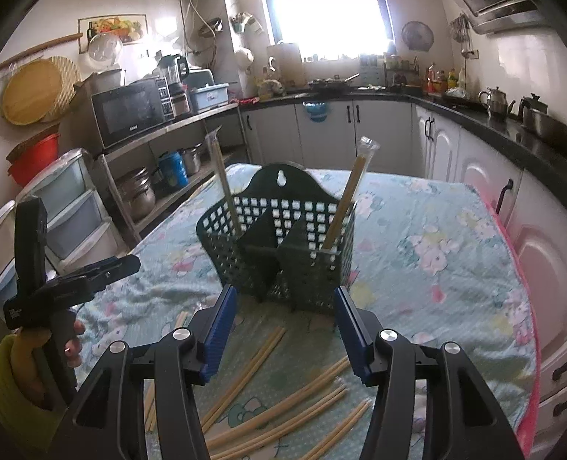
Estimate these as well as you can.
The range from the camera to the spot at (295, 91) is 1797 mm.
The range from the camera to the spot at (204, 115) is 1225 mm.
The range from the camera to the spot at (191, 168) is 1280 mm.
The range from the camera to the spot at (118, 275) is 184 mm.
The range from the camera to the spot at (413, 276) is 281 mm.
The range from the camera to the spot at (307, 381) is 198 mm.
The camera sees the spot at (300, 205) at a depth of 270 mm.
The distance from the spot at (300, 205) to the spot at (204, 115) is 1280 mm.
